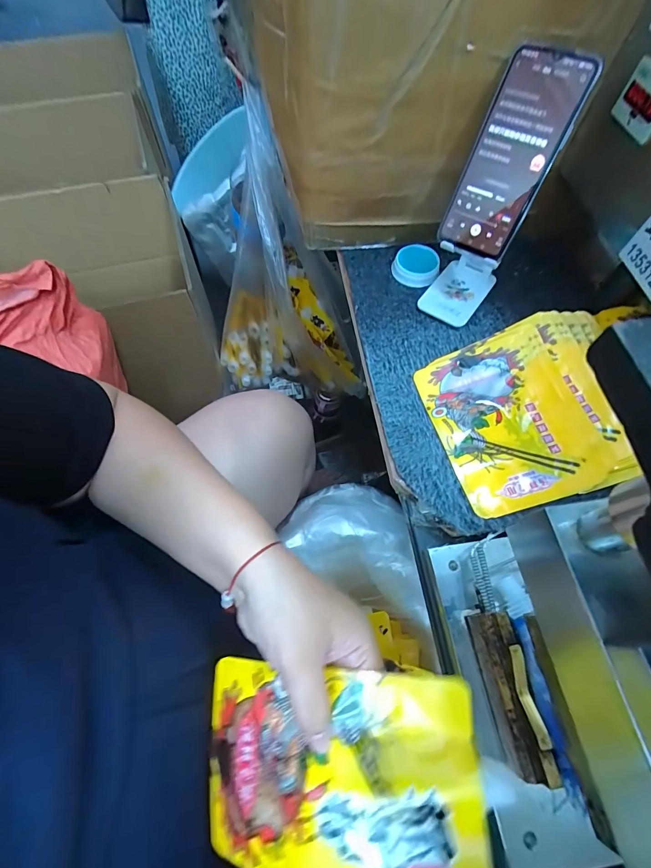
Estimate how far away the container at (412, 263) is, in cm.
48.5
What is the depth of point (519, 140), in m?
0.35
